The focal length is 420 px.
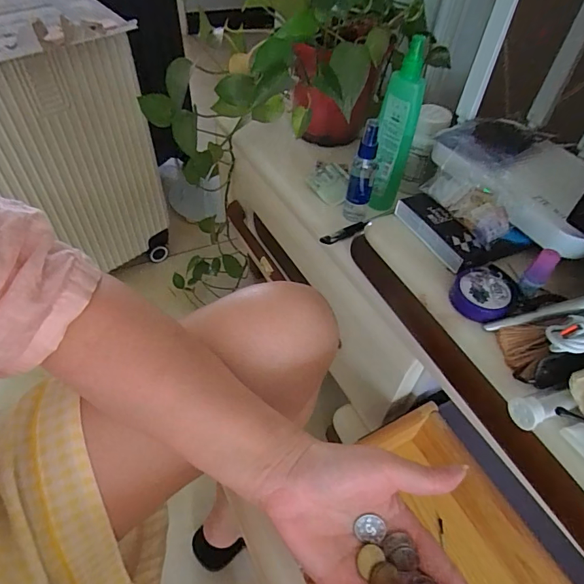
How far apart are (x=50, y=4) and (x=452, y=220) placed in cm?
68.9

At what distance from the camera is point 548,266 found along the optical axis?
1.178 feet

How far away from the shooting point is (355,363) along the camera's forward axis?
0.600 metres

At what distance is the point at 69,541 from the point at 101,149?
0.721m

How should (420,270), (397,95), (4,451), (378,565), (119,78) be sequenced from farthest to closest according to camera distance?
(119,78) → (397,95) → (420,270) → (4,451) → (378,565)

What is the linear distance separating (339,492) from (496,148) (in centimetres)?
39.1

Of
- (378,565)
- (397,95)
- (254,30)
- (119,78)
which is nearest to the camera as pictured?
(378,565)

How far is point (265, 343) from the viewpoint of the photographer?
337 millimetres

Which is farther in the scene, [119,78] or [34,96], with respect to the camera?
[119,78]

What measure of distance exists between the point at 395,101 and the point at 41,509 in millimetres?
531

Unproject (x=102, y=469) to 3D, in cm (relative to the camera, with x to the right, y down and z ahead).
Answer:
(-15.7, 14.8, 33.8)

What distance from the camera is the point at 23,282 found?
0.781ft

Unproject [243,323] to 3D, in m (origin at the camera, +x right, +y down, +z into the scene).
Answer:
(-0.040, 0.026, 0.345)

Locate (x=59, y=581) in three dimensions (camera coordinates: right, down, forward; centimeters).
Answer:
(-18.5, 23.0, 32.2)

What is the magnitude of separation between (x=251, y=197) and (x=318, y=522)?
0.634 meters

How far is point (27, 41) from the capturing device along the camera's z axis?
1.874 ft

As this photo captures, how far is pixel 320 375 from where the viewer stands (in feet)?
1.276

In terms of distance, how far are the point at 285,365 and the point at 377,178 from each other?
0.330 m

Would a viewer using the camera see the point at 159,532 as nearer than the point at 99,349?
No

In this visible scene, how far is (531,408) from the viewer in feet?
0.991

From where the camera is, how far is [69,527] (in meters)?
0.319

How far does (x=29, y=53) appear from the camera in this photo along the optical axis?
0.580m

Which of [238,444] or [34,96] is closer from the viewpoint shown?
[238,444]
